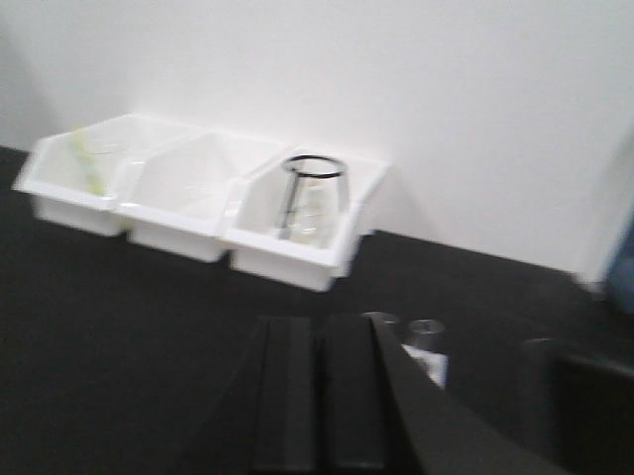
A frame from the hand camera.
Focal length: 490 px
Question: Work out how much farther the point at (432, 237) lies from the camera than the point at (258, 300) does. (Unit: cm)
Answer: 18.5

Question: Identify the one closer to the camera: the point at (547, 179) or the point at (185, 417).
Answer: point at (185, 417)

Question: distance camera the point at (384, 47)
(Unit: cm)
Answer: 69.4

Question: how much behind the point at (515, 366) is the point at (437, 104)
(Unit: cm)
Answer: 16.8

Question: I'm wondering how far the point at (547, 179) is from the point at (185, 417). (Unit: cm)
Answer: 55.7

